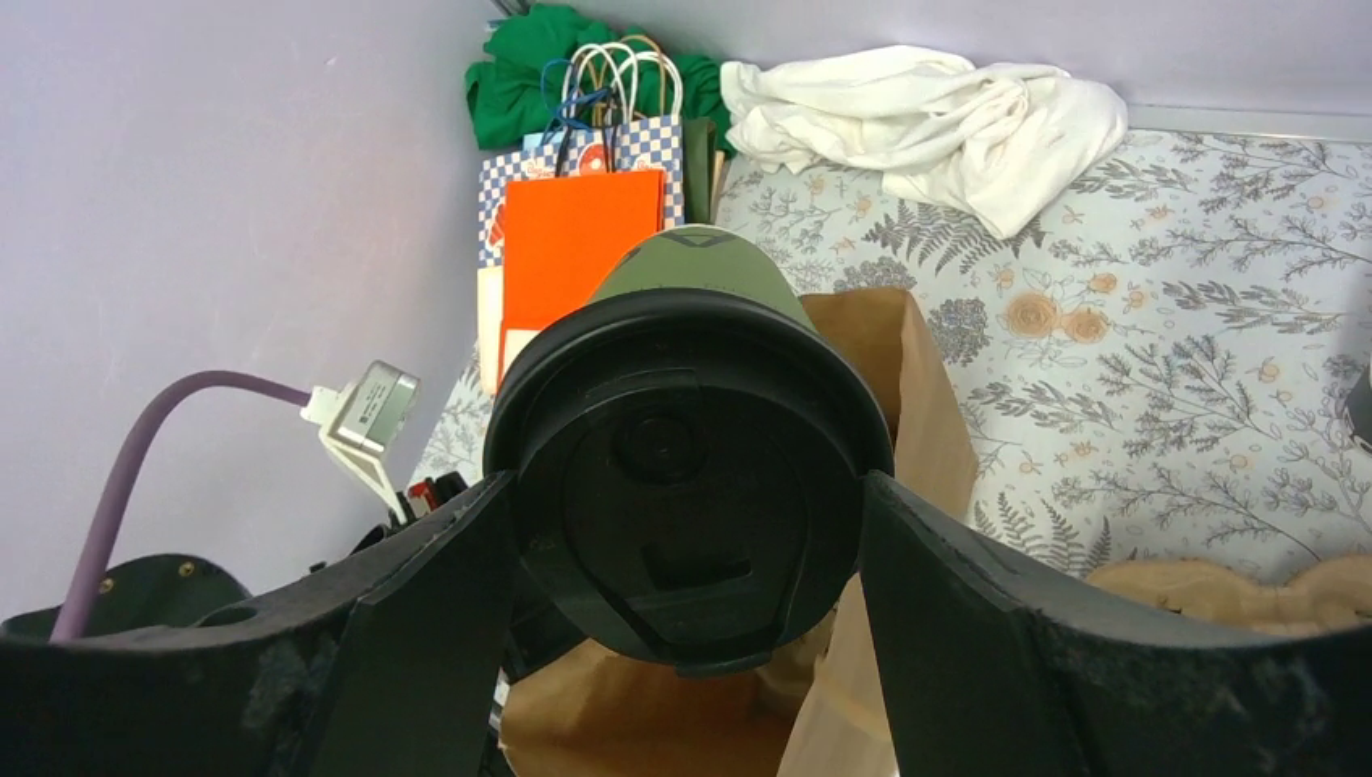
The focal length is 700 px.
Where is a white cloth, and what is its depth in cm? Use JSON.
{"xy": [979, 136], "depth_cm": 58.4}
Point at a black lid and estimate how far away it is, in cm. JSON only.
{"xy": [688, 433], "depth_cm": 13.0}
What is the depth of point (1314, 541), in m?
0.451
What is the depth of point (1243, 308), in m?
0.507
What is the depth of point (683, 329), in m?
0.129
